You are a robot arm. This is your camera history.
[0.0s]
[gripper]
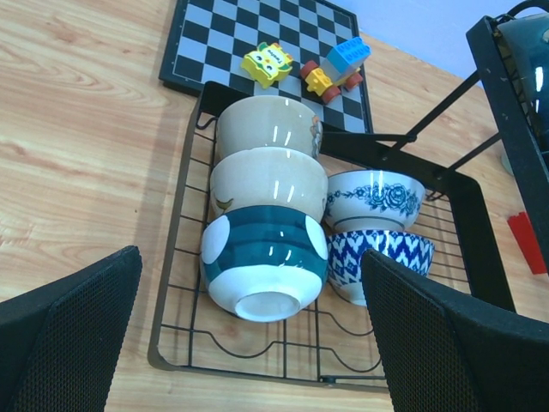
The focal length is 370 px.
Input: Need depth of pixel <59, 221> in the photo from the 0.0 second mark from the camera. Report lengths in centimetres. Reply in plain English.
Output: 33 centimetres, roughly.
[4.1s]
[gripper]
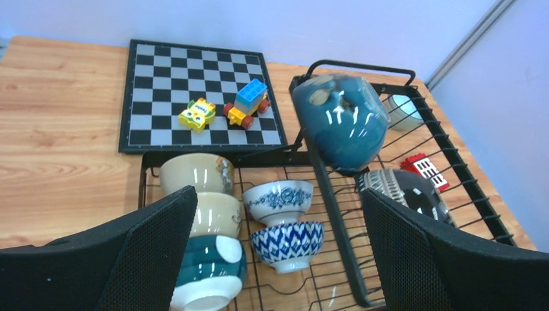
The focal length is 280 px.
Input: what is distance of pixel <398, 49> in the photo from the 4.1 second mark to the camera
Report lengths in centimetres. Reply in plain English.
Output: About 83 centimetres from the camera.
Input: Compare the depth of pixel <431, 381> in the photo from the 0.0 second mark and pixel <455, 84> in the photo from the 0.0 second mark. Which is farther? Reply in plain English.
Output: Looks like pixel <455, 84> in the photo from the 0.0 second mark.
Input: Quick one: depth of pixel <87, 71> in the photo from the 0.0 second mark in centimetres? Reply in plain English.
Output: 42 centimetres, roughly.
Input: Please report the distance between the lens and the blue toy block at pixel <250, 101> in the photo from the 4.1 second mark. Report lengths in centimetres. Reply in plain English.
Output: The depth is 54 centimetres.
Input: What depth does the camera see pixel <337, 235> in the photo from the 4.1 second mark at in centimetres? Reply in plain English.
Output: 25 centimetres from the camera.
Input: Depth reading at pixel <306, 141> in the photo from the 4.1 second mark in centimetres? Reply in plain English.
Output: It's roughly 30 centimetres from the lens.
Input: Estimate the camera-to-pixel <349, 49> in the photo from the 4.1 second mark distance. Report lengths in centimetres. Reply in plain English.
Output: About 80 centimetres.
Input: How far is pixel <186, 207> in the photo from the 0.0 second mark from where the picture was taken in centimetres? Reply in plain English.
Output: Roughly 40 centimetres.
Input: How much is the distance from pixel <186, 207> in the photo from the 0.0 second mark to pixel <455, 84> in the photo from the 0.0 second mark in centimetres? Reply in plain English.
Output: roughly 67 centimetres
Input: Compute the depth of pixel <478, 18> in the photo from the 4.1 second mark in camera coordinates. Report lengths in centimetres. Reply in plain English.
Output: It's roughly 79 centimetres from the lens.
